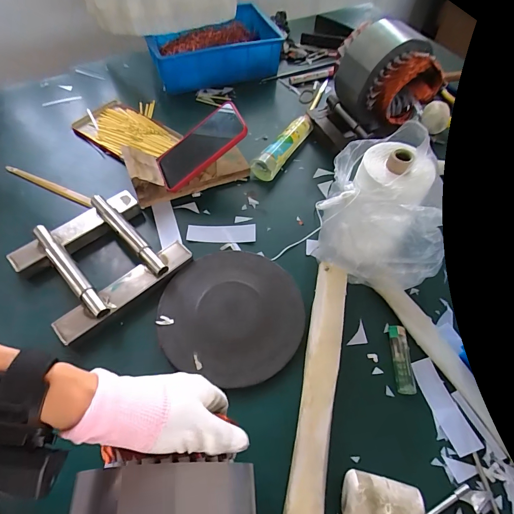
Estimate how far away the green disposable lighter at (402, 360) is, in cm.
44.2
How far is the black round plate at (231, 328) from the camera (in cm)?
47.1
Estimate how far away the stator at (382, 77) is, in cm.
62.6
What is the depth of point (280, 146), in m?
0.636
